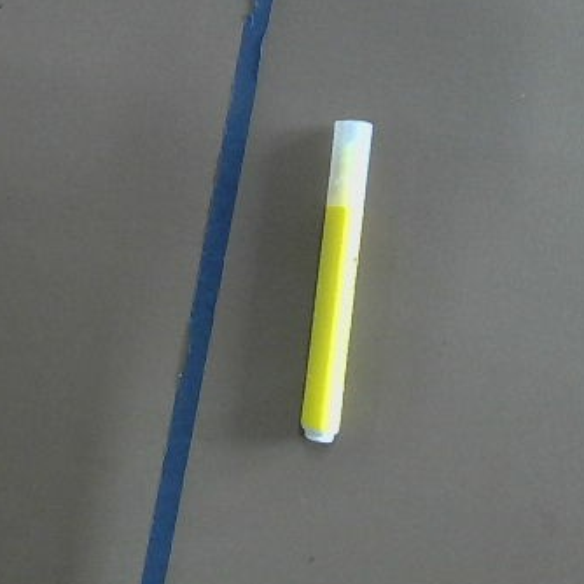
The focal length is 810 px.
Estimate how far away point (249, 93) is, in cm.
34.2
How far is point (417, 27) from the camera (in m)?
0.34
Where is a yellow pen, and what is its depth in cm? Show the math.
Position in the image: (320, 417)
Edge pixels: (318, 441), (353, 122)
Size in pixels = √((353 − 318)² + (441 − 122)²) = 321 px
Physical size ≈ 13.1 cm
Depth = focal length × physical size ÷ size in pixels = 810 × 13.1 ÷ 321 = 33.1 cm
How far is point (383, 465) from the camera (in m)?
0.34
